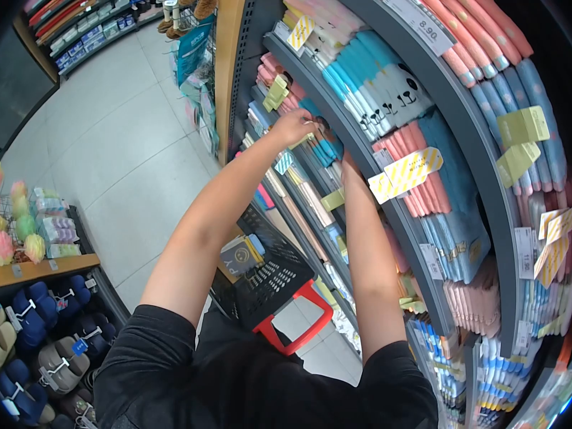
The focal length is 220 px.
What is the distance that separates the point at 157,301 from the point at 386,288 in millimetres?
346

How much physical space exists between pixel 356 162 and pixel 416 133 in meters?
0.143

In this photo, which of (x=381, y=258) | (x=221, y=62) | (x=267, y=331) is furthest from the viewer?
(x=267, y=331)

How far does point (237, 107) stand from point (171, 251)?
66.9 centimetres

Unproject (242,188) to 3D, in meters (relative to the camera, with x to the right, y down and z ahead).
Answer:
(-0.067, -0.040, 0.339)

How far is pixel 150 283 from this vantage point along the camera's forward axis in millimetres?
213

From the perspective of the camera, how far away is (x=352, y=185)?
445mm

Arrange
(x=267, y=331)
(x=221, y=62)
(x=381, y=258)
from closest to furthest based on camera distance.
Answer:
(x=381, y=258) < (x=221, y=62) < (x=267, y=331)

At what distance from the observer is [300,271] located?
0.980m

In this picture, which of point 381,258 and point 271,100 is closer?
point 381,258

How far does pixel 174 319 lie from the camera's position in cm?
18.2

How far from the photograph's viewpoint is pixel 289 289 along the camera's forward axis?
2.914ft

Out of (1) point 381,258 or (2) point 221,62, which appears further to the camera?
(2) point 221,62

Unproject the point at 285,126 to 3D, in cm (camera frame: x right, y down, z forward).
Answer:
(-0.1, -17.5, 41.1)

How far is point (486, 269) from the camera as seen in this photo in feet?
1.095

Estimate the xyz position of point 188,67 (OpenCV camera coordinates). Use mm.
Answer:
(-274, -420, 475)

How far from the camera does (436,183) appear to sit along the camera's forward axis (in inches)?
12.09

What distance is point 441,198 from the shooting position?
1.019 ft

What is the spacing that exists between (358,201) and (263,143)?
0.218 metres

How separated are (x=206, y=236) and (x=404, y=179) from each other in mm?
324

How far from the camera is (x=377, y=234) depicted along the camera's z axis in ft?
1.266

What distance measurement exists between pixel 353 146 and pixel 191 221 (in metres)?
0.318

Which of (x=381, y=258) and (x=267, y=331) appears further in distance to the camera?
(x=267, y=331)
